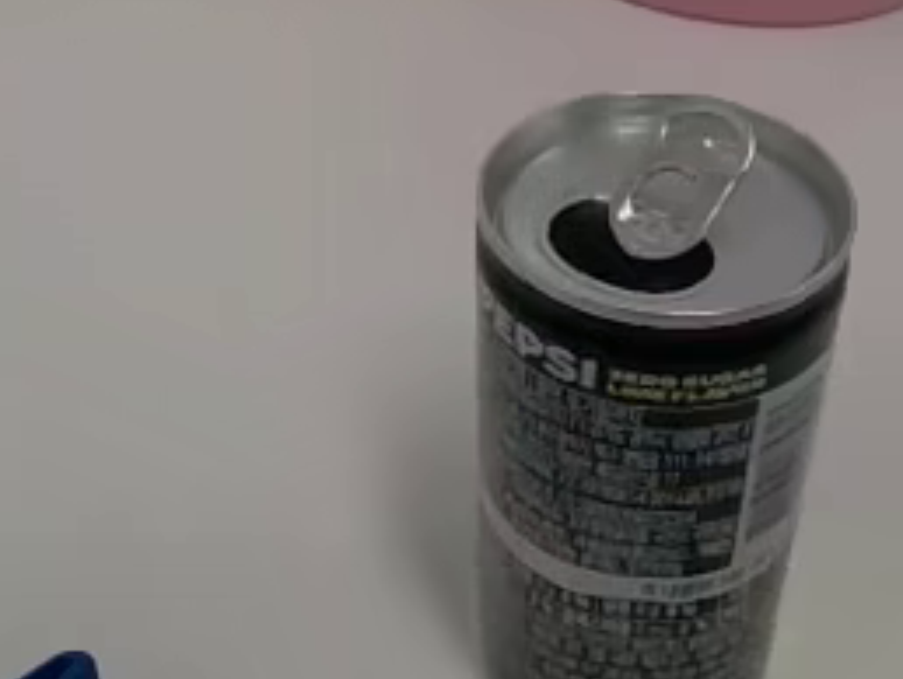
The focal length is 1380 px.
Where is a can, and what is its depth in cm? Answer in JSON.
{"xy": [656, 330], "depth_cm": 17.3}
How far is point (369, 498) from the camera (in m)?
0.278
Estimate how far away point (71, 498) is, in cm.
27.4
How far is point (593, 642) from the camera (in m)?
0.215
